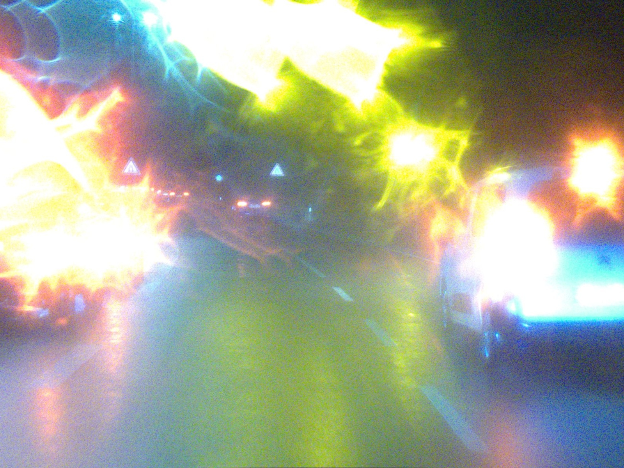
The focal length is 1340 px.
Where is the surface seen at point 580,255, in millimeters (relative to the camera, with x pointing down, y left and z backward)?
(172, -2202, -10942)

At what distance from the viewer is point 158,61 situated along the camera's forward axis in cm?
5819

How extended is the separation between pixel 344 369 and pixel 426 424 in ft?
10.5

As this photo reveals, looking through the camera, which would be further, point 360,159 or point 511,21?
point 360,159

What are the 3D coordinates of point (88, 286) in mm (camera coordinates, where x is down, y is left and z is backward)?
(589, 2548, -15243)

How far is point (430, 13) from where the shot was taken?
51360 mm

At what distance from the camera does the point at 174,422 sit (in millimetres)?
8998

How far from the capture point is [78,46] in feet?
97.2

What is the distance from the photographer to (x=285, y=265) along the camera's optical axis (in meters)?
77.6

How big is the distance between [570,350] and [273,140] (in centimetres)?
6674

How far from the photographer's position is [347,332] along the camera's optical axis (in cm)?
1567

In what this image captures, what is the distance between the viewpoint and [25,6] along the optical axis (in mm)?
29255

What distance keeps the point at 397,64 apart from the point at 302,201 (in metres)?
26.4

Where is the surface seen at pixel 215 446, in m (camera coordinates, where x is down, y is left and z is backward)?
(1.32, 0.60, -8.34)

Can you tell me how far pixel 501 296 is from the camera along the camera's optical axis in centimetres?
1100

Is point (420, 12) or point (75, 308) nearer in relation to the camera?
point (75, 308)

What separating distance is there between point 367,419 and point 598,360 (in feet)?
8.29

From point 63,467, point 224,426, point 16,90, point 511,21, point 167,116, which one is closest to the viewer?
point 63,467

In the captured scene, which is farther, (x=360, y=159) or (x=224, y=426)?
(x=360, y=159)

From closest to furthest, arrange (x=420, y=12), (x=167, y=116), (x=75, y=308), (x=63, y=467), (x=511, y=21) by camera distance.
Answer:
(x=63, y=467), (x=75, y=308), (x=511, y=21), (x=420, y=12), (x=167, y=116)

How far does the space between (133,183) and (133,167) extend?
2.31ft

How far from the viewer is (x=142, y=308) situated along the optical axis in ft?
59.8

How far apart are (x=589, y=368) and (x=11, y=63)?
830 inches
